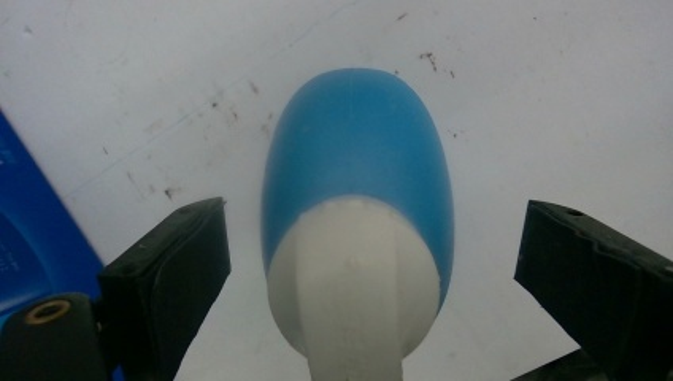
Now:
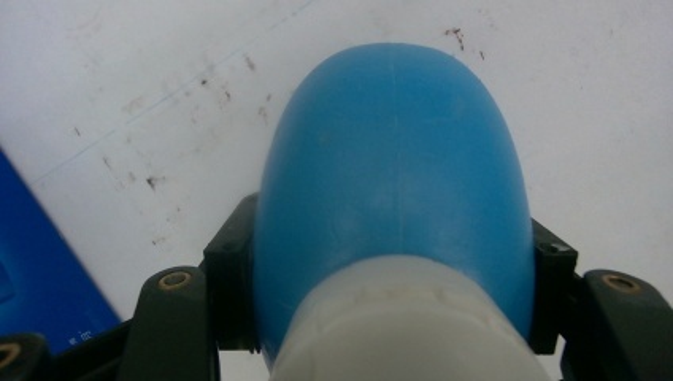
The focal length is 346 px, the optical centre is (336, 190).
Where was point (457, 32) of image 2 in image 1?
[430, 56]
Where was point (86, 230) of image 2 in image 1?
[110, 238]
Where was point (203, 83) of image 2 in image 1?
[214, 105]
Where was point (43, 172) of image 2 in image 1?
[75, 187]
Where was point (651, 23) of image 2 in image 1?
[593, 43]
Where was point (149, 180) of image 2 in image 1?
[167, 191]
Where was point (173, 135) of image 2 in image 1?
[188, 151]
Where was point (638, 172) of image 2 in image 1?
[597, 170]
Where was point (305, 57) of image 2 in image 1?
[301, 81]
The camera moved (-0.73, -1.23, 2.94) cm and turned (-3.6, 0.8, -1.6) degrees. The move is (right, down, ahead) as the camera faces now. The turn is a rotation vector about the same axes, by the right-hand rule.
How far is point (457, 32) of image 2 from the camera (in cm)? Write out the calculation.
In image 1: (430, 56)
Lens distortion: small
With the camera's turn undone = (430, 56) rotated by (3.6, -0.8, 1.6) degrees = (431, 34)
Disparity in x = 431 − 457 = -26 px
Pixels from centre = 431 − 336 = 95 px
Depth = (focal length × move right − pixels from centre × move ahead) / disparity = (346 × (-0.73) − 95 × 2.94) / (-26) = (-252.58 − 279.3) / (-26) = -531.88 / (-26) = 20.5 cm
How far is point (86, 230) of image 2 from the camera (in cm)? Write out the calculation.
In image 1: (110, 238)
Lens distortion: small
With the camera's turn undone = (110, 238) rotated by (3.6, -0.8, 1.6) degrees = (104, 210)
Disparity in y = 210 − 230 = -20 px
Pixels from centre = 210 − 190 = 20 px
Depth = (focal length × move down − pixels from centre × move ahead) / disparity = (346 × (-1.23) − 20 × 2.94) / (-20) = (-425.58 − 58.8) / (-20) = -484.38 / (-20) = 24.2 cm
